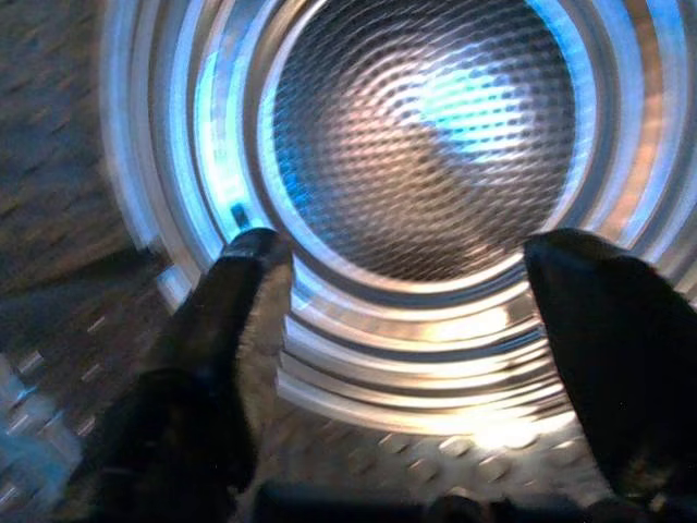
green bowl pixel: Can't see any green bowl.
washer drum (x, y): x=424, y=142
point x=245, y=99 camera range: 453 millimetres.
